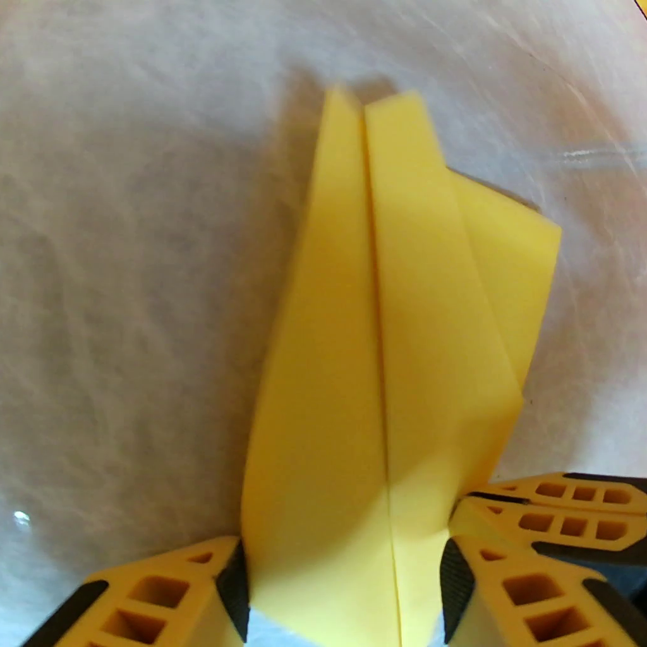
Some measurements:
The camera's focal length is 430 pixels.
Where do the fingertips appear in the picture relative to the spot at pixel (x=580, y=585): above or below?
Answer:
Above
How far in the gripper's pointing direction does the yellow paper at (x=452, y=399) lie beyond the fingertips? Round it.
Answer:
3 centimeters
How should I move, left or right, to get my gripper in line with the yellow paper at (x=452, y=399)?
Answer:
Right
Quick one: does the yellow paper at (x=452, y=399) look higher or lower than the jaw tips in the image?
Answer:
Higher
